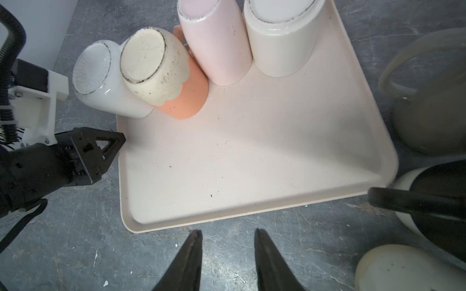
From the pale pink tray @ (287,141), which vertical direction in the image leads to the orange mug @ (164,77)? Say up or down.
up
is a 60 millimeters opening between the fingers too small for the orange mug @ (164,77)? Yes or no?
yes
Which direction, right or left, gets the pale pink tray @ (287,141) over to the orange mug @ (164,77)?
left
For reaching the large white mug @ (282,23), does the pale pink tray @ (287,141) go up or down in the picture?
up
To get to the orange mug @ (164,77) in this view, which way must the large white mug @ (282,23) slide, left or right?
left
